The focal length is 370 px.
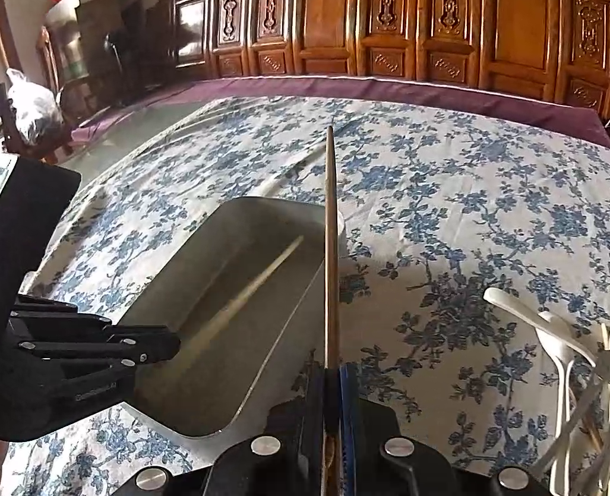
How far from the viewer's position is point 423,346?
24.7 centimetres

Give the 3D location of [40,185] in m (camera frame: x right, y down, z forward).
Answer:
(-0.093, -0.024, 0.102)

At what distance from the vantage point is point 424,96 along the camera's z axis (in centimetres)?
97.1

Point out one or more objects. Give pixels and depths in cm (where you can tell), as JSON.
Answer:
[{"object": "pale chopstick", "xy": [250, 293], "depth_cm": 31.1}, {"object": "dark brown chopstick", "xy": [330, 240]}]

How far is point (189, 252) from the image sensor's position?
294 mm

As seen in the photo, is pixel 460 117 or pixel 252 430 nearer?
pixel 252 430

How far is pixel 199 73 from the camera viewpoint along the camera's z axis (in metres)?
1.561

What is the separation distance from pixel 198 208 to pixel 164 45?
1.648m

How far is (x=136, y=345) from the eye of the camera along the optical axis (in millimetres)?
184

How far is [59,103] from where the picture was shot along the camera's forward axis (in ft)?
4.368

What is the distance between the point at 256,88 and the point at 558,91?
103.9cm

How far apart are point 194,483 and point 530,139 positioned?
60.6 cm

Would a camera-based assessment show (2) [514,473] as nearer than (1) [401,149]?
Yes

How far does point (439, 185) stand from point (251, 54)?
1305 mm

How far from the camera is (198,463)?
200mm

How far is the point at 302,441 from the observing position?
7.9cm

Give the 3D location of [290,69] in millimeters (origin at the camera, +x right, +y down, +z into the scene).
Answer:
(-66, -718, 1345)

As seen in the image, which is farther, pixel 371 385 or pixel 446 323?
pixel 446 323
